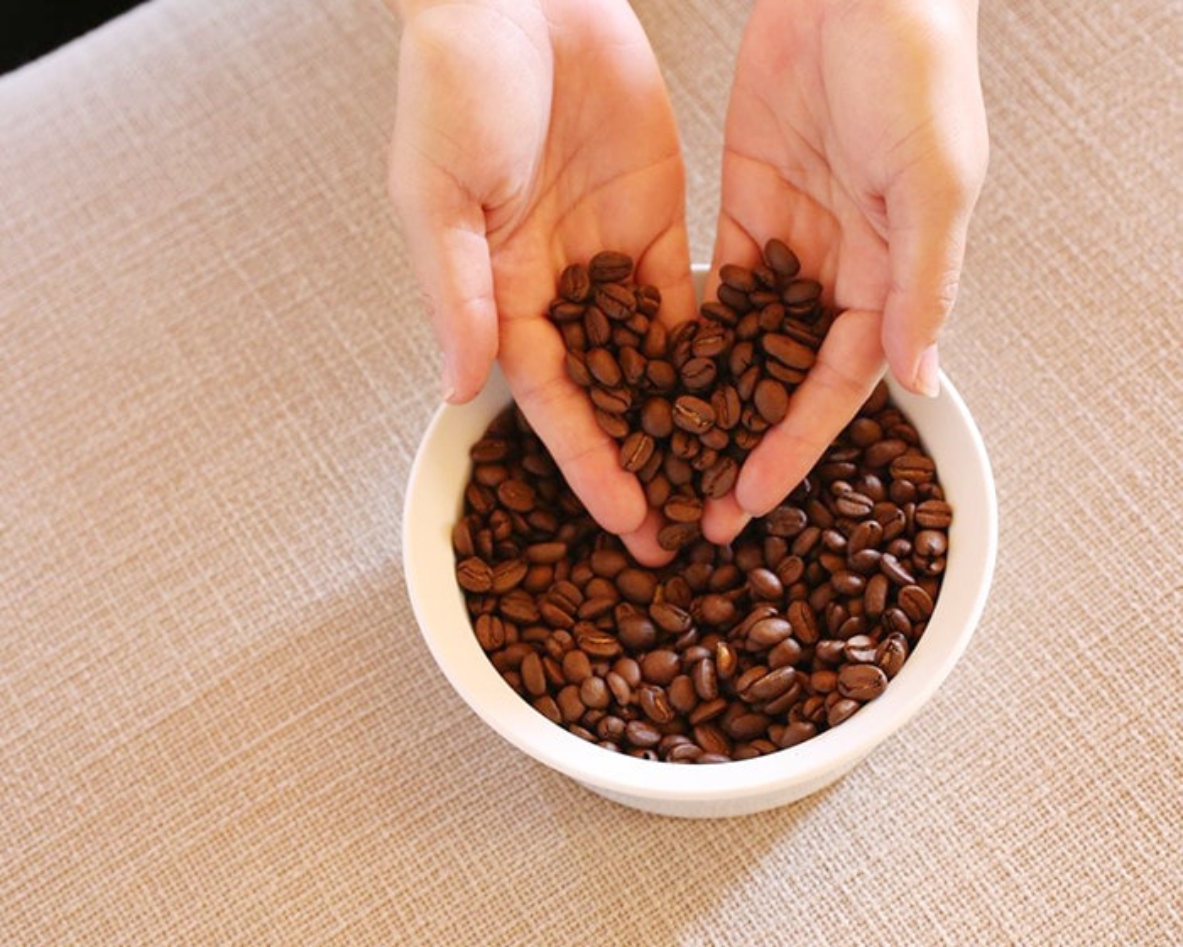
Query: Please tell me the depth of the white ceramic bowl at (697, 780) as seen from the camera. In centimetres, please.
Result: 58.9 cm.
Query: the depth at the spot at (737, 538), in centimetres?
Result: 65.4 cm.
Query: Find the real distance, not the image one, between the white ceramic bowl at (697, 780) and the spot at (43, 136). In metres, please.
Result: 0.329 m.
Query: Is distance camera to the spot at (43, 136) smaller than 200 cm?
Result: Yes.
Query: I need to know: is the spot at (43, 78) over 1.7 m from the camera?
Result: No.
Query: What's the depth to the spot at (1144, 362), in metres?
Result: 0.694 m.
